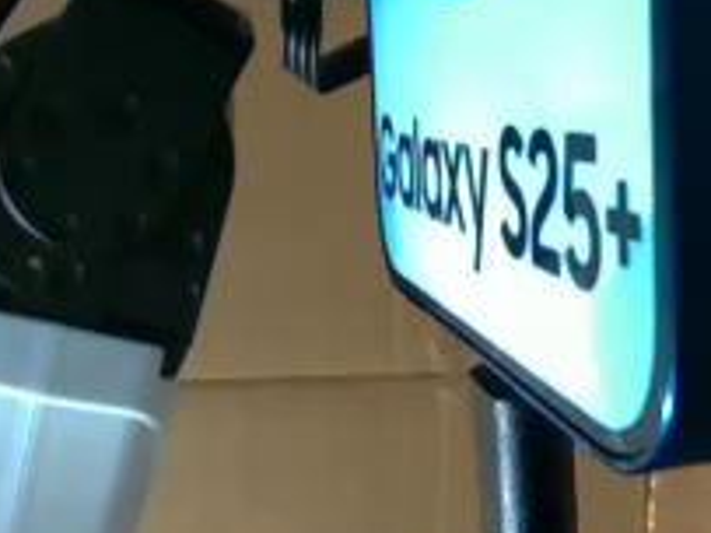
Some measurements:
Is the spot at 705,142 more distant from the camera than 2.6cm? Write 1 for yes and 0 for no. 1
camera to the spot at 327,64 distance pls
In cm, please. It's 21.6cm away.
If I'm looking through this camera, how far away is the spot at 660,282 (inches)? Estimated at 2.4in.
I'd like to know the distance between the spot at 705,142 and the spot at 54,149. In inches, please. It comes to 7.6in.
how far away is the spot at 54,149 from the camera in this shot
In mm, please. About 235mm from the camera.
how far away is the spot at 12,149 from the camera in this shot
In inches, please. Depth: 9.2in.
